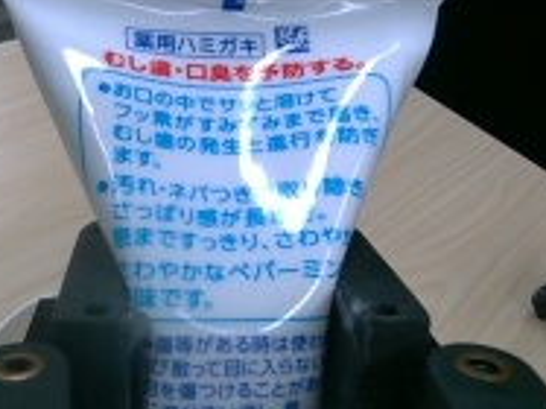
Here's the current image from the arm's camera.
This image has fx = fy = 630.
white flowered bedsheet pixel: No white flowered bedsheet visible.
